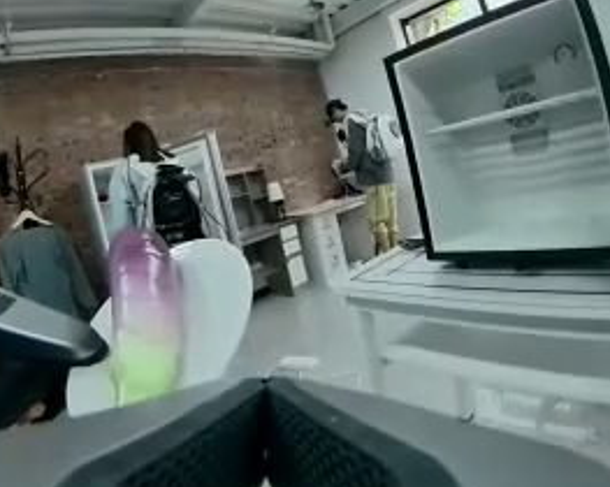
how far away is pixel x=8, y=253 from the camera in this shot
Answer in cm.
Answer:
It's roughly 167.7 centimeters from the lens.
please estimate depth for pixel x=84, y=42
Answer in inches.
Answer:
85.3 inches or so.
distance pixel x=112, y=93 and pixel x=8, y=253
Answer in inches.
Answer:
The distance is about 64.9 inches.
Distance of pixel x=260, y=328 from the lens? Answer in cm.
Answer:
272.3 centimeters or so.
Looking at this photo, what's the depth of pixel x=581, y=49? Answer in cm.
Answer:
57.3 centimeters or so.
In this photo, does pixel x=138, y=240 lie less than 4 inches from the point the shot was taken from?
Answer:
No
